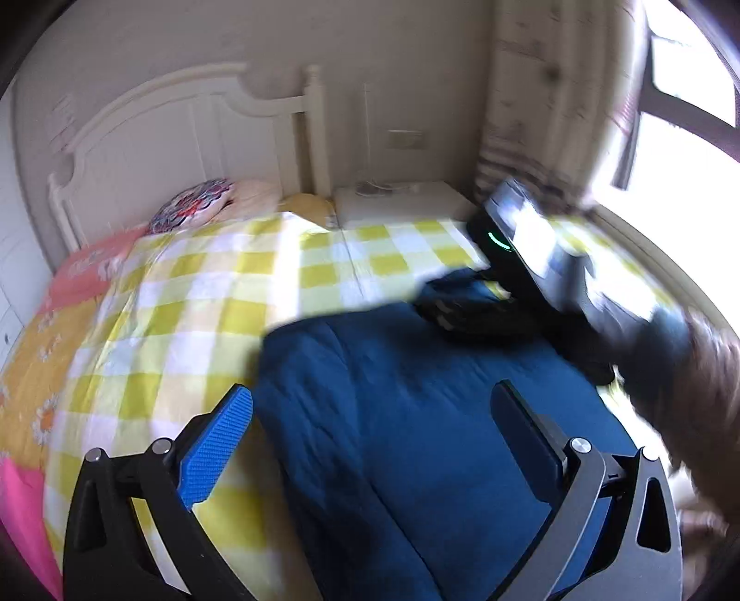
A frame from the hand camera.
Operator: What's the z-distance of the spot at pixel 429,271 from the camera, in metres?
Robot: 0.434 metres.
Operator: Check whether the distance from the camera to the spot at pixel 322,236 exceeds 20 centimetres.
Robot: yes
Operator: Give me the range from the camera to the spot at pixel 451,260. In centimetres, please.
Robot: 45.8 centimetres, roughly.
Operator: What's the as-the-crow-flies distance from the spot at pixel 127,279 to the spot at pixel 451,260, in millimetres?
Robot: They're about 566 millimetres apart.
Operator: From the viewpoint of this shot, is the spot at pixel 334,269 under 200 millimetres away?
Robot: no
